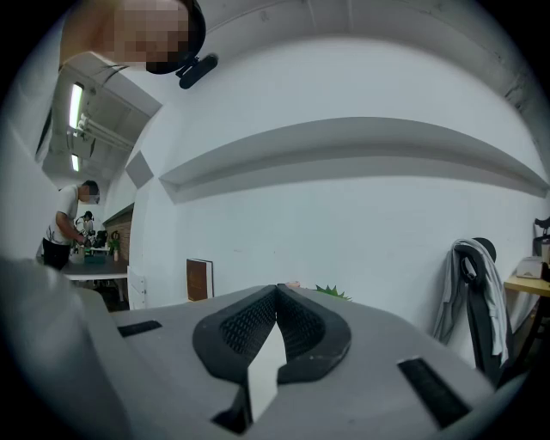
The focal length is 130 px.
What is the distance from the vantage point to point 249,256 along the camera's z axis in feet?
1.76

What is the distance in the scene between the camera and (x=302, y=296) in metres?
0.09

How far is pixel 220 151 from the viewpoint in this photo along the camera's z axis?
513mm

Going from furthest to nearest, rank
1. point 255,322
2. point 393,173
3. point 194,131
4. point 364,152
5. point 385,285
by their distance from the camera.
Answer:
point 194,131 > point 364,152 > point 393,173 > point 385,285 > point 255,322

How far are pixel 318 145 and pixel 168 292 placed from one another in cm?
119.9

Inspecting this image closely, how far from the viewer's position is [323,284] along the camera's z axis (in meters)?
0.43

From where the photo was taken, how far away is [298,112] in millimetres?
389

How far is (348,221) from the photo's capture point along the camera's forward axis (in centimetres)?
43.6

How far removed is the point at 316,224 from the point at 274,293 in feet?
1.32

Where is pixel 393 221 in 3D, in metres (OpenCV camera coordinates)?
(0.428, 0.003, 0.381)

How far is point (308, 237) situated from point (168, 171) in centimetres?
84.6

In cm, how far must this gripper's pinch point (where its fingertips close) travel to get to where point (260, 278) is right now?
44.2

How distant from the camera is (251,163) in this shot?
0.60 m

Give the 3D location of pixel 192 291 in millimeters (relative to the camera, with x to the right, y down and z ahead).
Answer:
(-429, 366, 548)

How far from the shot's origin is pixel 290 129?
408 mm

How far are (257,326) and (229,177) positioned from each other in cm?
67.6

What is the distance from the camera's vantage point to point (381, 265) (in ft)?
1.23

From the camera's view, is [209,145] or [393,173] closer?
[393,173]

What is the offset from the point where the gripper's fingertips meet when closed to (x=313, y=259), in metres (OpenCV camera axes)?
(0.143, 0.089, 0.349)

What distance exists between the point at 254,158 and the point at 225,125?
0.687 ft

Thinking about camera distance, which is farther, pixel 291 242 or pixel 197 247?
pixel 197 247

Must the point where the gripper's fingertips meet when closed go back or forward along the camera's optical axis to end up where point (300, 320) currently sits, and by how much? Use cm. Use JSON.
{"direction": "back", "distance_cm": 3.6}

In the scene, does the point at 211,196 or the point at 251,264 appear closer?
the point at 251,264

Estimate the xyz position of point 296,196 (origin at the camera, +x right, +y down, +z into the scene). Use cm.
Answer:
(8.3, -9.6, 51.0)

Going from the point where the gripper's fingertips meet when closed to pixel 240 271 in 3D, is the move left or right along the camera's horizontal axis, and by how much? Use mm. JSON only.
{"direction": "left", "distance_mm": 150}

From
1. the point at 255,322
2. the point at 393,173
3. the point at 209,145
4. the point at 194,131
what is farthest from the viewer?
the point at 194,131

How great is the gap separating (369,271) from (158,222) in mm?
1121
